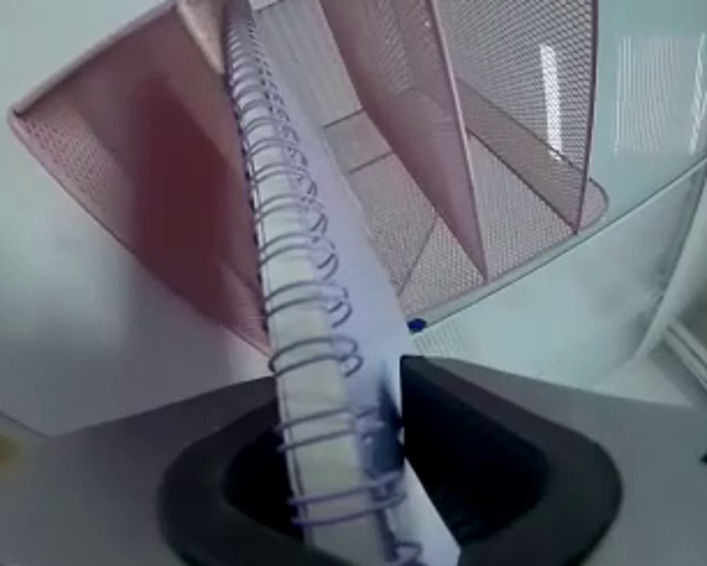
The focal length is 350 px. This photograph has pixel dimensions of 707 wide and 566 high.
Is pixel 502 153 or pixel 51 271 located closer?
pixel 51 271

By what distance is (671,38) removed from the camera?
622 millimetres

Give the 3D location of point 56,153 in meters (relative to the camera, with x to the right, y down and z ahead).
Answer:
(-0.124, -0.045, 0.113)

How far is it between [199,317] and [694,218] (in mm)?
2165

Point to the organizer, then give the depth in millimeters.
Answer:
[435,47], 108 millimeters

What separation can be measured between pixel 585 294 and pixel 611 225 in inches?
16.29

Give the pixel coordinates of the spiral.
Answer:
(313, 287)

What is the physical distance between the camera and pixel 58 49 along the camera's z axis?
0.120m

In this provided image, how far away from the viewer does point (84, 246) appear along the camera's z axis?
0.124 meters

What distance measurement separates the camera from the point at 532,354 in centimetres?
169.1

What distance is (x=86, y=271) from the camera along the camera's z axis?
122mm

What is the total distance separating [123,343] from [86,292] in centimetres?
2.5

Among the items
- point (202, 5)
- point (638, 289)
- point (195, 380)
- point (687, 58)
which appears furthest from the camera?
point (638, 289)

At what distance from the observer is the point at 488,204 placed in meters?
0.276

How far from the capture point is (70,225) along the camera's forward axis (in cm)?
11.8

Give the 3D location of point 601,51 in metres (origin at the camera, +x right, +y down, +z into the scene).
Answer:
(0.642, -0.548, 0.627)

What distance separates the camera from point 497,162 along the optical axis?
0.291m

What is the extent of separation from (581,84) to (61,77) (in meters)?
0.231

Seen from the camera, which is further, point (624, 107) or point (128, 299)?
point (624, 107)
